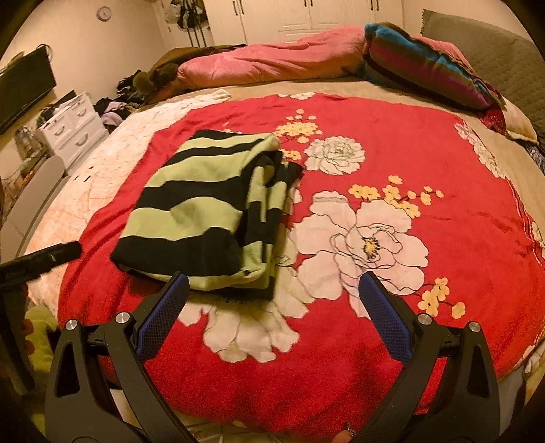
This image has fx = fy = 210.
1. How far is the spot at 323,54 from me, looking through this camera?
Measured from the camera, the spot at 323,54 is 0.614 m away.
2. Report the depth value at the spot at 384,316.
Measured from the camera, the spot at 384,316 is 0.076 m away.
3. I want to know how far the folded green-and-black striped garment at 204,208 is from the plush red floral blanket at 392,143.
The 3D distance between the folded green-and-black striped garment at 204,208 and the plush red floral blanket at 392,143 comes to 0.352 m.
4. Which one is more distant from the lens: the folded green-and-black striped garment at 204,208 or the plush red floral blanket at 392,143?
Comparing the plush red floral blanket at 392,143 and the folded green-and-black striped garment at 204,208, the more distant object is the plush red floral blanket.
5. Judging from the image, how far is the spot at 96,223 from the spot at 323,54?
The spot at 96,223 and the spot at 323,54 sit about 0.893 m from each other.
6. What's the 3D distance the spot at 393,269 to the spot at 202,291?
In the real scene, the spot at 393,269 and the spot at 202,291 are separated by 0.204 m, point to point.
7. How far is the spot at 393,269 from me, looking through this camera?
The camera's distance to the spot at 393,269 comes out to 0.186 m.
